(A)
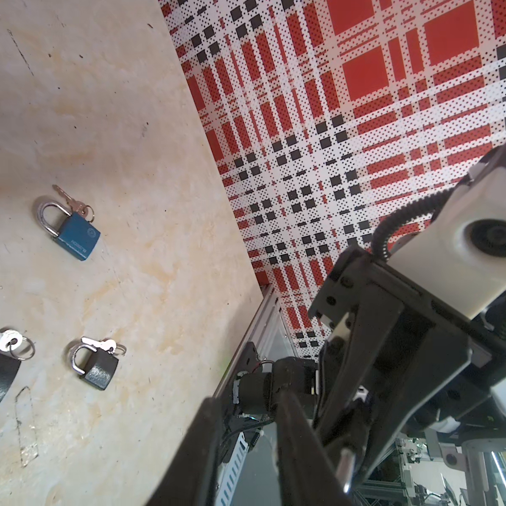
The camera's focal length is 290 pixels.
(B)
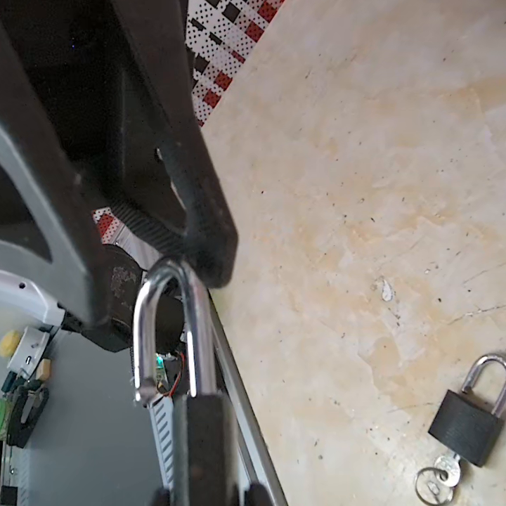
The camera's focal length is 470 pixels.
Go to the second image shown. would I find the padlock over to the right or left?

right

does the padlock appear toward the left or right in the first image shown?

left

